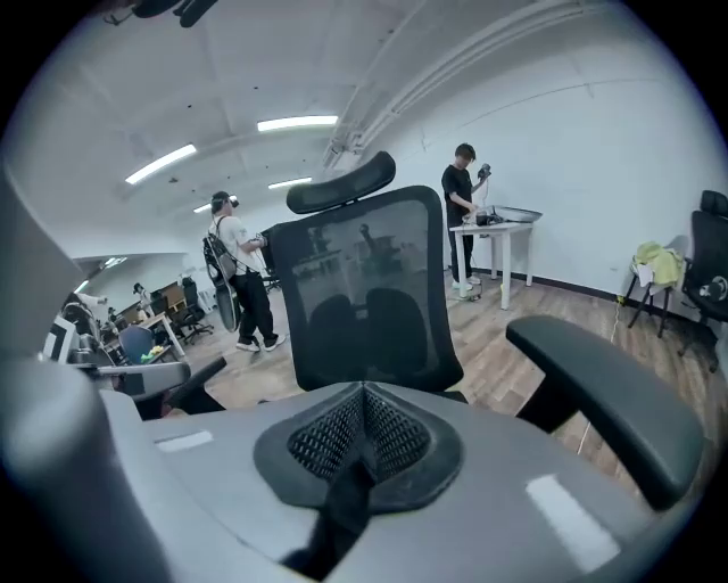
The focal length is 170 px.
Need depth of point (498, 279) from the camera. (Unit: centimeters) Digits only.
Answer:
195
Tell me if the backrest located at (364, 285) is beyond 100 centimeters from the camera. (Use missing if it's out of view.)
Answer:
no
